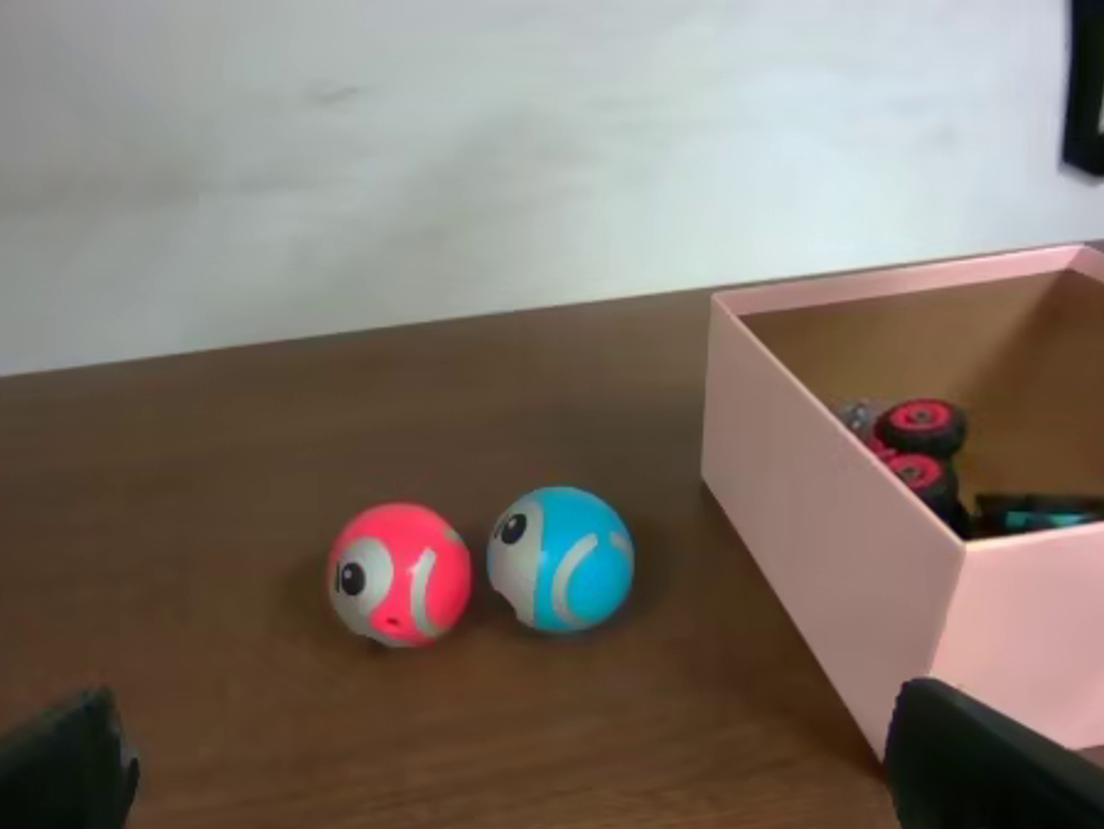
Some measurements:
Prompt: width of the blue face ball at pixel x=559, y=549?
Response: about 57 mm

